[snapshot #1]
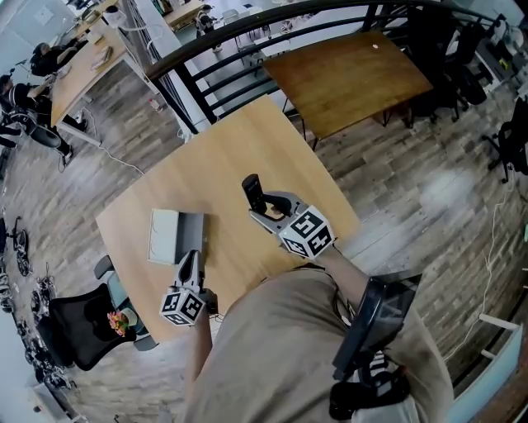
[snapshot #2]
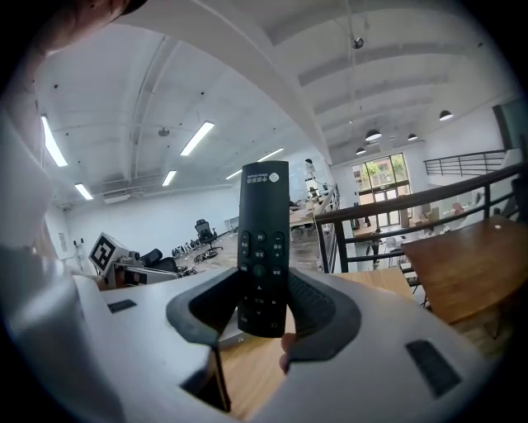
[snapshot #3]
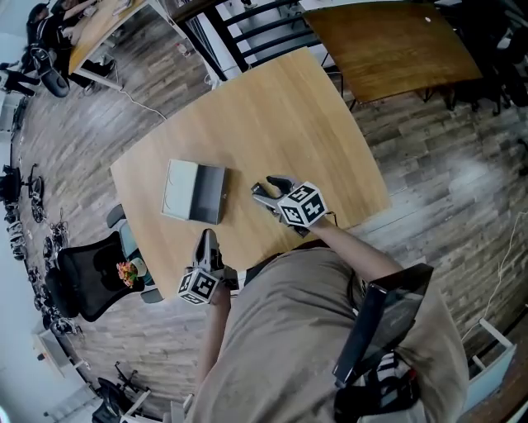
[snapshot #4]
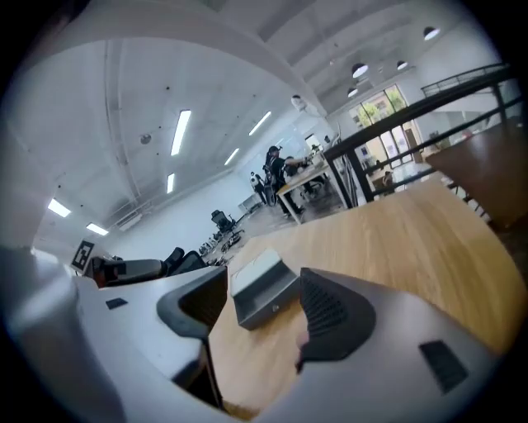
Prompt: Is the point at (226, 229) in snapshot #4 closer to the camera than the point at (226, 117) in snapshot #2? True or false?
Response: false

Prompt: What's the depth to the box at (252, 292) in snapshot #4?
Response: 0.42 m

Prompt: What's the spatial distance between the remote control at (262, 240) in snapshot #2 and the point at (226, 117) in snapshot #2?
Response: 3.87 m

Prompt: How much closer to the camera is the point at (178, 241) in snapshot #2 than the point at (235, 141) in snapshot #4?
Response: 1.07 m

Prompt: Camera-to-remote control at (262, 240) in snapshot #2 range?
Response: 0.10 m

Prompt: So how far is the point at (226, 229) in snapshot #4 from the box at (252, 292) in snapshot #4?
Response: 4.14 m

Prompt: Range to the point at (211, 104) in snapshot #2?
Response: 2.23 m

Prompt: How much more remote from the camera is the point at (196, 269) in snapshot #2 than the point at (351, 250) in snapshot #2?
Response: 1.33 m

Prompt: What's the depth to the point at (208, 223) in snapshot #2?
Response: 4.34 m

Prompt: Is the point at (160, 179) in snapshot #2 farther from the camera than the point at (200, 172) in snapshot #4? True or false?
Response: false

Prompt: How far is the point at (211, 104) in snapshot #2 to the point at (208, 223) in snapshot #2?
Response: 3.70 m

